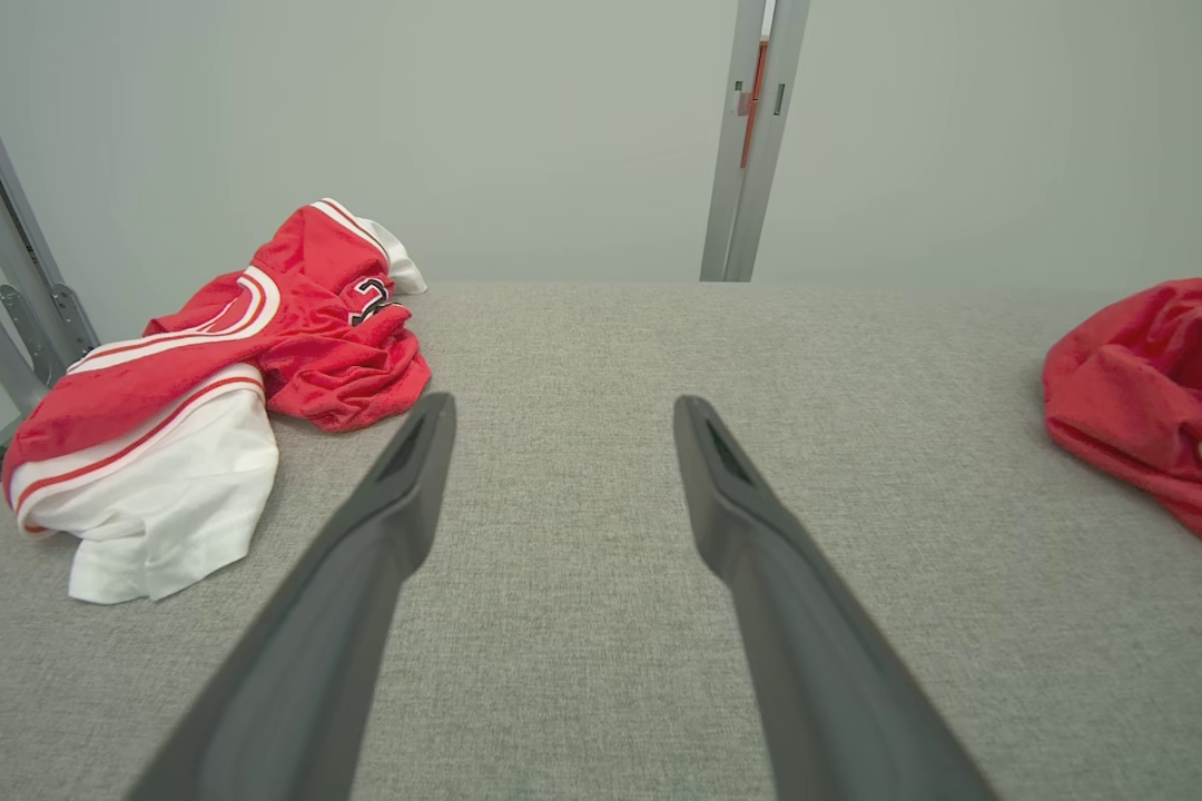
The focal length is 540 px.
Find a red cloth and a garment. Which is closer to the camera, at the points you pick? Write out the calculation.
Red cloth: pixel (297, 315), depth ≈ 33.2 cm
Garment: pixel (139, 463), depth ≈ 23.8 cm
Compare the depths: 23.8 < 33.2
Closer to the camera: garment
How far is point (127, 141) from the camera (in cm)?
70.6
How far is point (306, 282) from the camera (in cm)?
35.2
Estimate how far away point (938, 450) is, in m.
0.27
